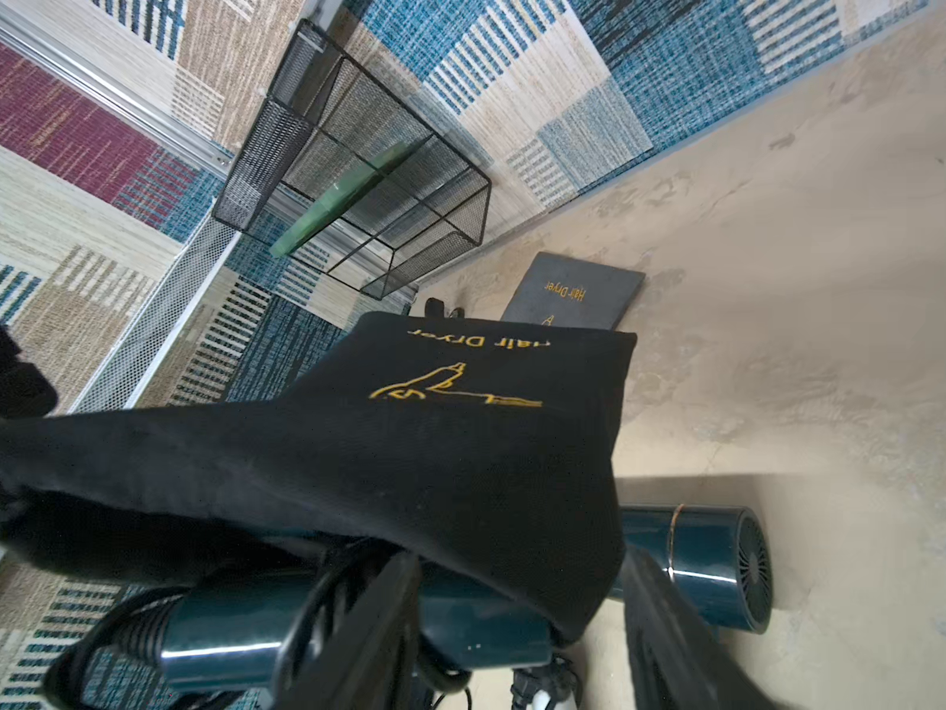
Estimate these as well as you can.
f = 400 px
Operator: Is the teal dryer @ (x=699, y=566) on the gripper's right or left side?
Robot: right
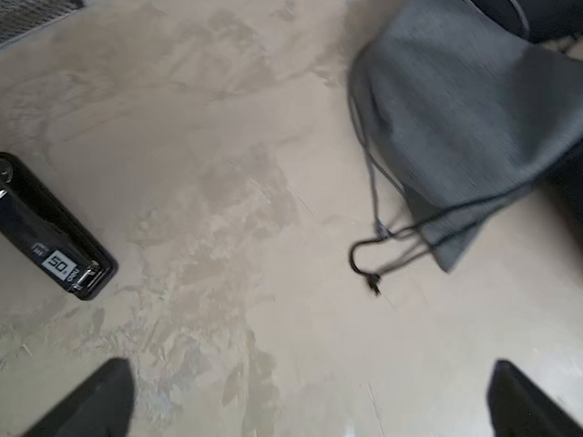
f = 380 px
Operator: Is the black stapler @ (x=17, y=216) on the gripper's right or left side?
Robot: left
